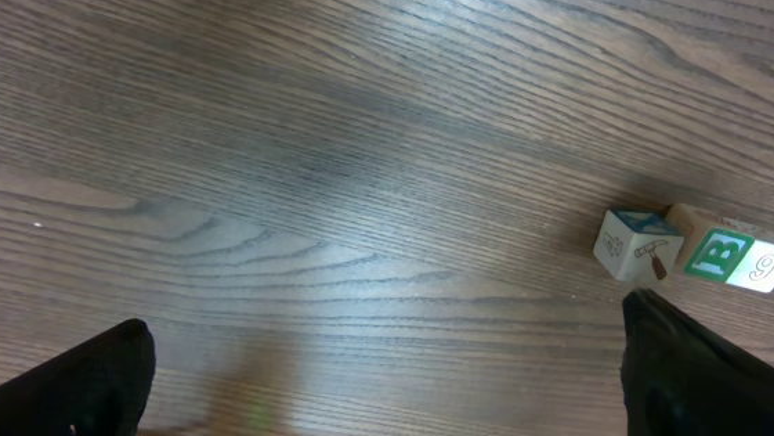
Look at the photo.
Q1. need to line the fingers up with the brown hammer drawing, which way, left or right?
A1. Right

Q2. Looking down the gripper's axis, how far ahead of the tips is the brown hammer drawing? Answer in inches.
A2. 5.1 inches

